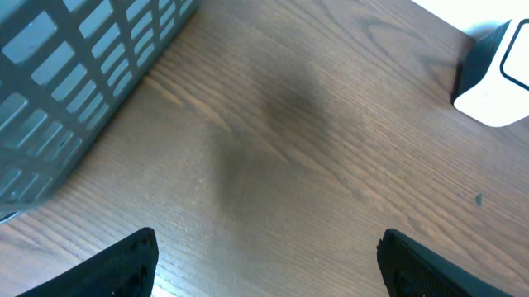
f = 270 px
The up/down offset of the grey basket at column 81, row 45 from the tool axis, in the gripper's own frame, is 5.8 centimeters up.
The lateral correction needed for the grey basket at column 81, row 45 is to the left.
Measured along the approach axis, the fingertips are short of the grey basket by 9.6 centimeters.
